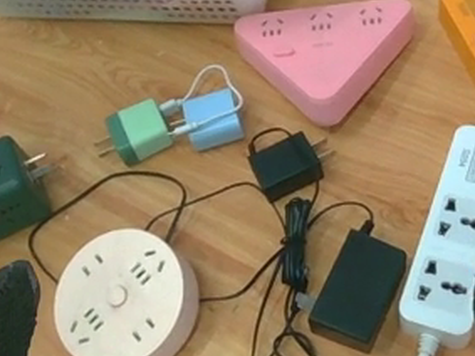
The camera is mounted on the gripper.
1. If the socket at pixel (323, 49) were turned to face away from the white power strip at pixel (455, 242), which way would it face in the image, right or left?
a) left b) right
a)
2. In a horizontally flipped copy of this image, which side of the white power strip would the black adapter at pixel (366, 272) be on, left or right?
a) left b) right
b)
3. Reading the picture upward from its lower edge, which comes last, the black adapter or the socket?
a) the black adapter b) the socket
b)
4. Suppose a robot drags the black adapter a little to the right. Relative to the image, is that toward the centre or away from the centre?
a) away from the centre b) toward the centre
a)
